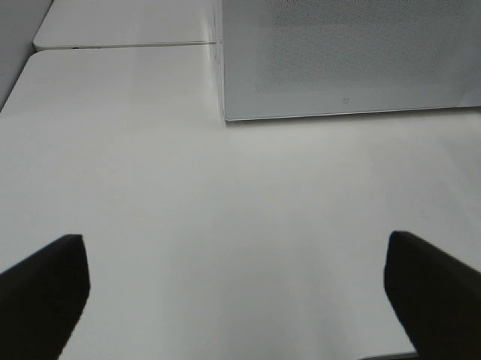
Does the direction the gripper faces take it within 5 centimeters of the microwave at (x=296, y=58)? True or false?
false
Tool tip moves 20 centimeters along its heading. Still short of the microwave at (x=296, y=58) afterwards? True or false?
true
